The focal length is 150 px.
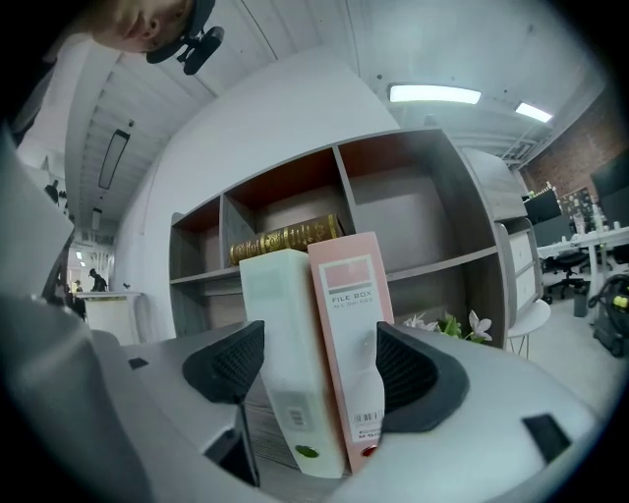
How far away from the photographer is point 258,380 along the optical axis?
341 mm

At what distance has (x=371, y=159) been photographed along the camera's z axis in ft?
1.036

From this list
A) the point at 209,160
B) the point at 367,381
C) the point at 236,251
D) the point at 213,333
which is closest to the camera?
the point at 213,333

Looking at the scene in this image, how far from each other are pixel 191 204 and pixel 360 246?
34.34 inches

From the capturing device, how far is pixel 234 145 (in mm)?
572

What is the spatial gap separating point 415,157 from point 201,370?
1.627 feet

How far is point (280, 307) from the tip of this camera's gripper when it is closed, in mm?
27

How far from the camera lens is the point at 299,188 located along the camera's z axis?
39.9cm

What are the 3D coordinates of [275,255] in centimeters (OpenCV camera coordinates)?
(-3.4, 0.4, 12.7)

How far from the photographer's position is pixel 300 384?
10.7cm

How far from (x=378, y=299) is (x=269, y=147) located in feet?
2.061

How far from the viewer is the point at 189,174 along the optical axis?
2.236 ft

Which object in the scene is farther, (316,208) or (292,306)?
(316,208)

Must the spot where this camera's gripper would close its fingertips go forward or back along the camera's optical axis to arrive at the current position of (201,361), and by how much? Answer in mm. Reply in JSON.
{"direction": "back", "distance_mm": 66}

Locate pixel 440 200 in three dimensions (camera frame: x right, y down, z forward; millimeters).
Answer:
(326, -131, 306)

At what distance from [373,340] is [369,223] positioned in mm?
309

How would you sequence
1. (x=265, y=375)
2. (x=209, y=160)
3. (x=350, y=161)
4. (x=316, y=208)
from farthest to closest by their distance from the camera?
(x=209, y=160)
(x=316, y=208)
(x=350, y=161)
(x=265, y=375)

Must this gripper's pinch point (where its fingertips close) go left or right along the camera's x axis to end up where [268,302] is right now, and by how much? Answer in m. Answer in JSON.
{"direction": "left", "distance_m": 0.034}

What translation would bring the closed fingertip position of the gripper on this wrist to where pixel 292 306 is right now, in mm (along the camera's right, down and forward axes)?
(-12, -7, 12)

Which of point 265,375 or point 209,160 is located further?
point 209,160

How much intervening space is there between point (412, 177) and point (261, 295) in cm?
44.6

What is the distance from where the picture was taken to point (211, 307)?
0.474m

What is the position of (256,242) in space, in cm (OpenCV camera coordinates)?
(-10.7, -1.7, 25.8)

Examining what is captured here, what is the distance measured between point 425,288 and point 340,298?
312 millimetres

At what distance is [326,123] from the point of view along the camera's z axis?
0.439 meters

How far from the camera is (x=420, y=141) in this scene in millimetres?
251

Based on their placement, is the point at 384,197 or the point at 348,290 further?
the point at 384,197
